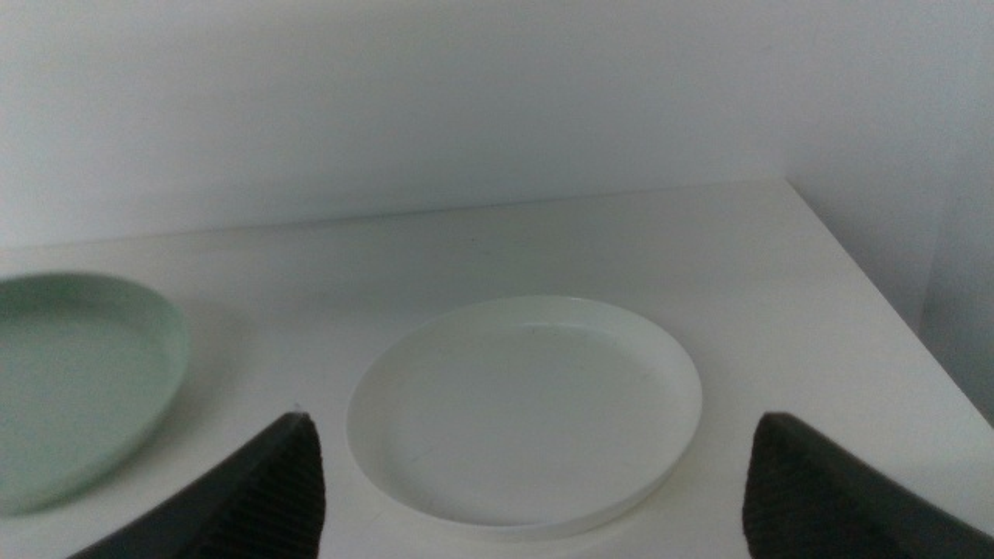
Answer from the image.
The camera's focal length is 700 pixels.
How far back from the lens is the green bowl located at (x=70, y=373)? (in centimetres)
46.1 cm

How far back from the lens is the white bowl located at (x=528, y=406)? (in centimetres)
37.9 cm

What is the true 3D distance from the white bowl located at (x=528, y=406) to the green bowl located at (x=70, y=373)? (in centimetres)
30.7 cm

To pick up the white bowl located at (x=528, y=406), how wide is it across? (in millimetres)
177 mm

